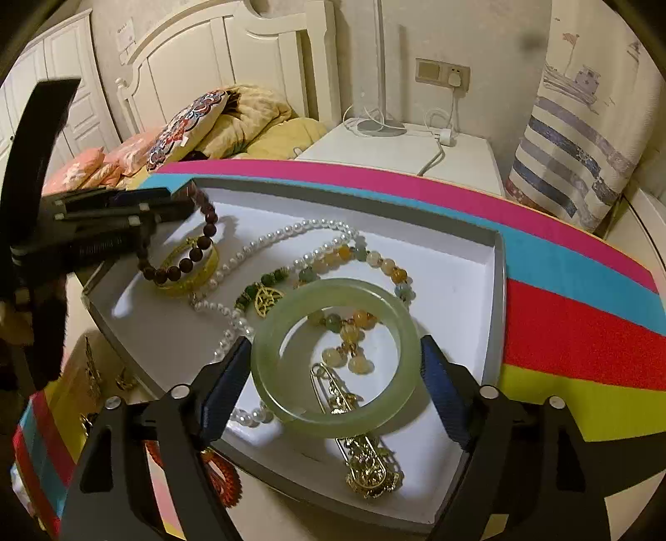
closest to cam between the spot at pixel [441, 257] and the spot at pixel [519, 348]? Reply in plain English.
The spot at pixel [519, 348], I think.

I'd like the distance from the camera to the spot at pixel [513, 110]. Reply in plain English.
54.2 centimeters or so.

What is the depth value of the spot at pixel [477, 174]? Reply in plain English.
Around 50.6 centimeters.

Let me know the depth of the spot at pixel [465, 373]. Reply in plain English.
It's 7.8 centimeters away.

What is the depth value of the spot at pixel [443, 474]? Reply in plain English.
8.6 centimeters.

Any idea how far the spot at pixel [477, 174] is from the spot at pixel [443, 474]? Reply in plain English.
Best guess: 60.6 centimeters.

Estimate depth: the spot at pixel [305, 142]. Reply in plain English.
Estimated at 69.6 centimeters.

